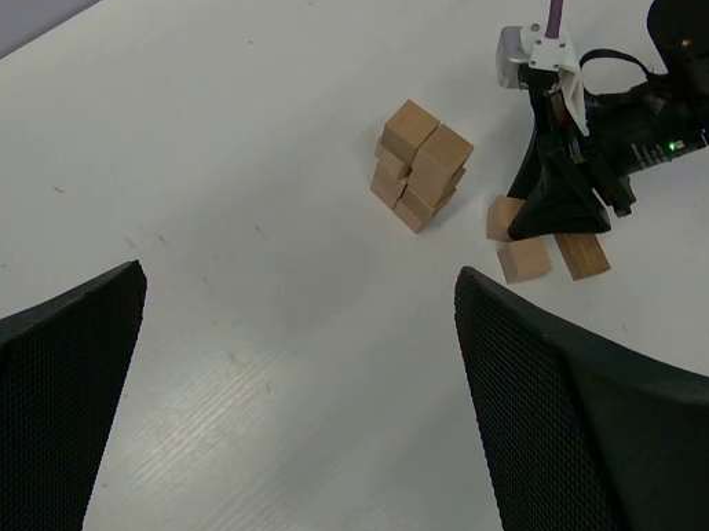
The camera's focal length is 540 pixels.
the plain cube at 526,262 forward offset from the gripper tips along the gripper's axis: 17.6 cm
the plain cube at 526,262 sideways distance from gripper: right 17.9 cm
